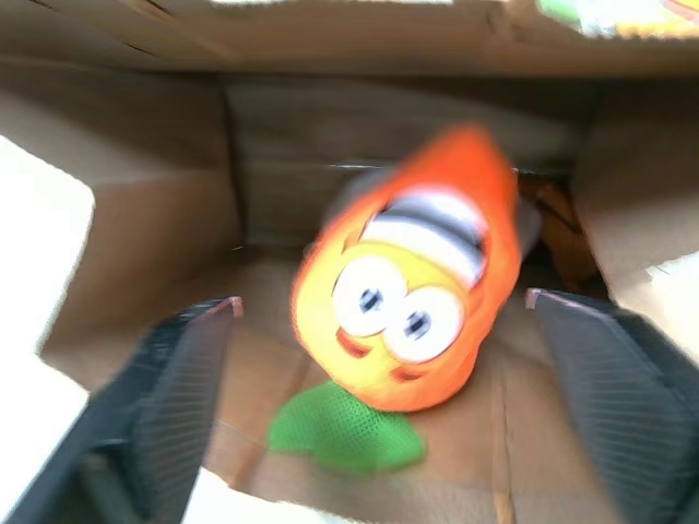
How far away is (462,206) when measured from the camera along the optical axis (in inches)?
5.43

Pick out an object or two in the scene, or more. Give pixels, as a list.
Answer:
- paper bag [130, 250]

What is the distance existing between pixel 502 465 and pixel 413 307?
0.05 meters

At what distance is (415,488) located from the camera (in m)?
0.12

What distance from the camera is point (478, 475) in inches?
4.69

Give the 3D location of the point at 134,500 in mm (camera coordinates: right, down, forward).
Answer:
(-30, 35, 62)

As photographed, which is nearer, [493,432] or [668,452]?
[668,452]

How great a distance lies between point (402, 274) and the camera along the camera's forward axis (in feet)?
0.43

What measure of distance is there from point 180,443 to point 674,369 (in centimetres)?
7.9

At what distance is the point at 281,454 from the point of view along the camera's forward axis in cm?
12.9

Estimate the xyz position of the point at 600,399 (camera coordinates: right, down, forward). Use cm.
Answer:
(4.7, 2.5, 7.8)

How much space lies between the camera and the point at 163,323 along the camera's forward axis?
0.08 metres

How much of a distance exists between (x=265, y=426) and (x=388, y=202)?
8.3cm

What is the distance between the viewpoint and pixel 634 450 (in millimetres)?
69

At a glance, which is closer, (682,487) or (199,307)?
(682,487)

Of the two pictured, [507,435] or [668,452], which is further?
[507,435]

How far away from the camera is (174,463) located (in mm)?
69
